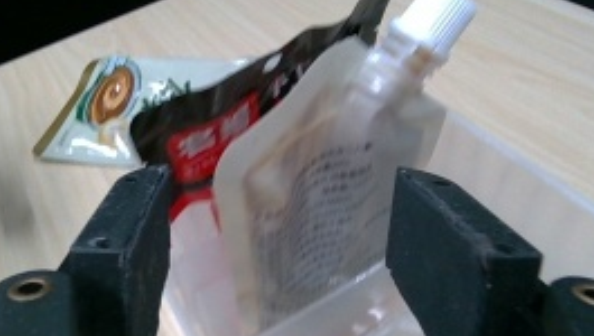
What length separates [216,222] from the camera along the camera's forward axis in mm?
220

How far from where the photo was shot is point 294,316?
192 millimetres

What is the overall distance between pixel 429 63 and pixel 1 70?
0.445m

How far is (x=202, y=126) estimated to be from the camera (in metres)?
0.182

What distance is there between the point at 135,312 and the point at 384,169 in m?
0.112

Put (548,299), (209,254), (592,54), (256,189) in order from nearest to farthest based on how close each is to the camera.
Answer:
(548,299) → (256,189) → (209,254) → (592,54)

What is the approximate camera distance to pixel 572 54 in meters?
0.402

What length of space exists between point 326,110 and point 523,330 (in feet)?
0.276

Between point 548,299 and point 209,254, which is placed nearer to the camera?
point 548,299

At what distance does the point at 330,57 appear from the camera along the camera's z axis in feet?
0.463

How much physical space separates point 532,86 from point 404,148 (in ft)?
0.837

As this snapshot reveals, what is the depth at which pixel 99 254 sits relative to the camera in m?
0.065

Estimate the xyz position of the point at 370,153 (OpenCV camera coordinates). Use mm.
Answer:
(23, -5, 160)

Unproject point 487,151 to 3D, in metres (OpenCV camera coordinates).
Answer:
(0.078, -0.007, 0.213)

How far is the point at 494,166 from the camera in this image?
0.213 meters

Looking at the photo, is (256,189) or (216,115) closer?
(256,189)

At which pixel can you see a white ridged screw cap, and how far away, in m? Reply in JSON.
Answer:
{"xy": [435, 10], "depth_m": 0.150}

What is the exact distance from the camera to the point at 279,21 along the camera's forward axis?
0.464m
